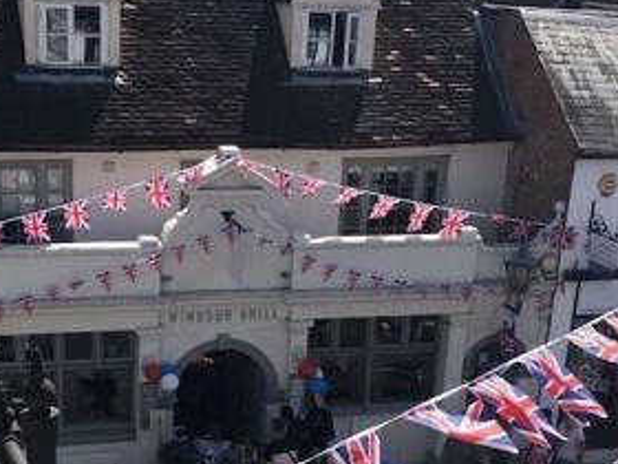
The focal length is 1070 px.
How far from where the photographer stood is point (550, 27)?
19.4m

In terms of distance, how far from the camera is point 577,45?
19282 millimetres

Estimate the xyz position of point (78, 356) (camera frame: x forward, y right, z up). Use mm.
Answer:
(16420, -3584, -1935)

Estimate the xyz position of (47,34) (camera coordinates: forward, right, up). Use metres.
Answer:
(16.89, -4.13, 3.11)

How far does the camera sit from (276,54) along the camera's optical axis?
61.3ft

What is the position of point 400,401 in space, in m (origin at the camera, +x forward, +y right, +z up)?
(18.49, 1.57, -2.92)

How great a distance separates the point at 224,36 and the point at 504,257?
238 inches

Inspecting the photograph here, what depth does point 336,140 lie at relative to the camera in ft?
58.9

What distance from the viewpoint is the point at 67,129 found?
16530mm

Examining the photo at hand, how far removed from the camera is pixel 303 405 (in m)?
17.3

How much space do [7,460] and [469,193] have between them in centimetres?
1562

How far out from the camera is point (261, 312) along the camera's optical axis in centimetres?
1680

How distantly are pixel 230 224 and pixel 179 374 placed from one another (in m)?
2.67

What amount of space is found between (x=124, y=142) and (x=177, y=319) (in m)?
2.89

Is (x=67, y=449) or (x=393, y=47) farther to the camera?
(x=393, y=47)

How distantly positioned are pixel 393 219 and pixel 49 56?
6492 millimetres

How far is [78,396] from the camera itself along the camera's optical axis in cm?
1662

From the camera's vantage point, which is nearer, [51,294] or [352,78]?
[51,294]

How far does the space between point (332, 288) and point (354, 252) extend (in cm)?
66

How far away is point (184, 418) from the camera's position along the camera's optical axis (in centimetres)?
1827
